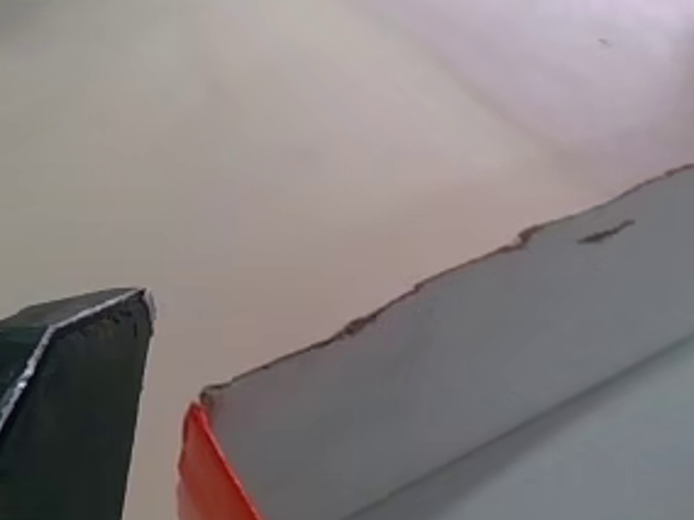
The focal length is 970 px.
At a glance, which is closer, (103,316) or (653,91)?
(103,316)

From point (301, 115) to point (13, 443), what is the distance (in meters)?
0.281

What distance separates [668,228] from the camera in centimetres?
23.6

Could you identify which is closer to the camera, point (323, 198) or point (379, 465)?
point (379, 465)

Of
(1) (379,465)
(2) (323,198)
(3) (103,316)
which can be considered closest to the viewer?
(3) (103,316)

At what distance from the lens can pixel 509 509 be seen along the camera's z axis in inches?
9.77

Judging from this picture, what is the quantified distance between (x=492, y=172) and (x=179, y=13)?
13.6cm

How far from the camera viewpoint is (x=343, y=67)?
1.189 ft

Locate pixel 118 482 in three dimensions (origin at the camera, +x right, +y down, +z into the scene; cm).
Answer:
(-2.2, 2.1, 9.3)

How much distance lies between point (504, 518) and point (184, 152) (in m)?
0.156

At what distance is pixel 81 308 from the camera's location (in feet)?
0.290

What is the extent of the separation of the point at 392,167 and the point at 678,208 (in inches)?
4.61

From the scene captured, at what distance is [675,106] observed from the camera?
0.373 m

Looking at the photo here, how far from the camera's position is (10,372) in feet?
0.234

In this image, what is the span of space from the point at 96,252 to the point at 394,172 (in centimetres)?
10.3

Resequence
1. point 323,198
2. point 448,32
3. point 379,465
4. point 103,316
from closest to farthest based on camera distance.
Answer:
point 103,316 → point 379,465 → point 323,198 → point 448,32

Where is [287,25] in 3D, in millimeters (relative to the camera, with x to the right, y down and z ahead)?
(-23, -91, 376)

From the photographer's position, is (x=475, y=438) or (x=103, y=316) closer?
(x=103, y=316)

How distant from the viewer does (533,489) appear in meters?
0.253

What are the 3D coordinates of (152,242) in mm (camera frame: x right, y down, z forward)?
(-57, -5, 288)

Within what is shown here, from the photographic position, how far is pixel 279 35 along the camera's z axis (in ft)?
1.216

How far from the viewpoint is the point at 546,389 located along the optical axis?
260mm

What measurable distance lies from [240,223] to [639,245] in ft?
0.403
